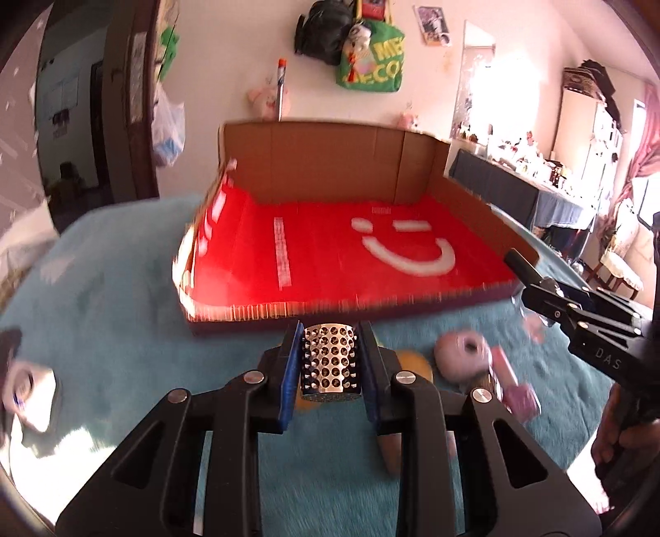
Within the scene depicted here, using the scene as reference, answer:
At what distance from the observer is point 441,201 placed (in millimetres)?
391

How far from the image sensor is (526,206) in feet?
3.04

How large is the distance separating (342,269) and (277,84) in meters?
1.08

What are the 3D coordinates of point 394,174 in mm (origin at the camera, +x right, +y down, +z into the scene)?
(113, -150, 400)

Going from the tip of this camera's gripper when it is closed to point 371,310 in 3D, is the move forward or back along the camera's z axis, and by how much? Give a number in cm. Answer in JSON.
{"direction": "forward", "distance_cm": 5.2}

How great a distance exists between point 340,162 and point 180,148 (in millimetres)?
617

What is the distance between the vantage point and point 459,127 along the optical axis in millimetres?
1291

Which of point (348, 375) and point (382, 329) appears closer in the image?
point (348, 375)

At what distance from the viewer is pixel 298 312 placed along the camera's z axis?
0.17 m

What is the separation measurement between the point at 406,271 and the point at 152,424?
0.27 m

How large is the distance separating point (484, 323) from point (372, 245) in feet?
0.53

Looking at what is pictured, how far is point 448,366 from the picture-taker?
16.5 cm

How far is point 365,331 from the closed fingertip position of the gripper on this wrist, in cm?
3.2

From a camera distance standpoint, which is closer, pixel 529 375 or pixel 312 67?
pixel 529 375

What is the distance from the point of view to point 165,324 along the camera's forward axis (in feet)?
0.61

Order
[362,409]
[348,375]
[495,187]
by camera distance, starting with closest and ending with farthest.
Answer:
1. [348,375]
2. [362,409]
3. [495,187]

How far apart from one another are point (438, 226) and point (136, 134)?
0.68 metres

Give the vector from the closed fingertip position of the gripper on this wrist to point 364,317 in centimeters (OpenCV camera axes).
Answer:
(2.9, 0.6, 6.2)

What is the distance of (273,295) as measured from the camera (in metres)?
0.23

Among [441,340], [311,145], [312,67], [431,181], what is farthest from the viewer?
[312,67]

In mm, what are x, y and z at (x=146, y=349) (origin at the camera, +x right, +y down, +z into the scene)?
(-149, 70, 161)

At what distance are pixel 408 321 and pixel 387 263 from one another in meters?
0.09

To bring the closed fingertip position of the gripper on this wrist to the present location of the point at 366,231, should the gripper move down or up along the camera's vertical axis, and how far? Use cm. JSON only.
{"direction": "up", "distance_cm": 7.9}

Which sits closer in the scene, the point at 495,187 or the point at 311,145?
the point at 311,145

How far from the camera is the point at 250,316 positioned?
0.16m

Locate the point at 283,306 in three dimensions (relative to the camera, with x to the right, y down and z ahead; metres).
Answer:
(-0.029, 0.028, 0.164)

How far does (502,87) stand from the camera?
44.22 inches
